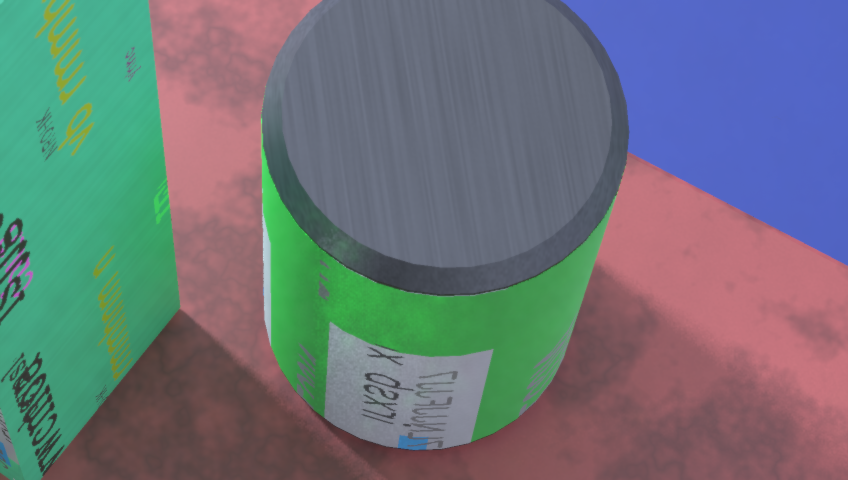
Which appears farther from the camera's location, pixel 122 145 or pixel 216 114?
pixel 216 114

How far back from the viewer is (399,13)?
48.9 cm

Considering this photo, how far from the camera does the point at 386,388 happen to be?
0.526 m

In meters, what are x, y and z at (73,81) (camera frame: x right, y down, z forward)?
(-0.062, -0.028, 0.425)

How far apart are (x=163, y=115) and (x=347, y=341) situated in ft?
0.373

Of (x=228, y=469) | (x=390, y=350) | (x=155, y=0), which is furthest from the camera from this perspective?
(x=155, y=0)

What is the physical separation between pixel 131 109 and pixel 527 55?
8.2 cm

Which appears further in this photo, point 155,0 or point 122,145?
point 155,0

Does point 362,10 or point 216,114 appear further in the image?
point 216,114

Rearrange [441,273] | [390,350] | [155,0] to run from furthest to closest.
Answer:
[155,0] → [390,350] → [441,273]

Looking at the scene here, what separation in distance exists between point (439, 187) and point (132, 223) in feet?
0.234

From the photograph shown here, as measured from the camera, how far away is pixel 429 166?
47.6 cm

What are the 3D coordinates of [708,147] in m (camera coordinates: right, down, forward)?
(0.175, -0.057, 1.481)

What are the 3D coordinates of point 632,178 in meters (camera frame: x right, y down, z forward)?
(0.052, -0.015, 0.599)

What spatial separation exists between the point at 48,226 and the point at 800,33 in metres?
1.107

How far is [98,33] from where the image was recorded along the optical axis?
0.422 metres

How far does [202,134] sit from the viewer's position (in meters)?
0.597

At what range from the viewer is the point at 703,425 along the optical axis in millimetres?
575

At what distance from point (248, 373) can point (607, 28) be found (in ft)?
3.156

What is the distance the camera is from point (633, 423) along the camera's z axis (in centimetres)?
57.4

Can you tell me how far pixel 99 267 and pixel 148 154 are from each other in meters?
0.031

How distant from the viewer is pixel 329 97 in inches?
18.92

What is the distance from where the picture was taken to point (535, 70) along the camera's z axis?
48.6cm
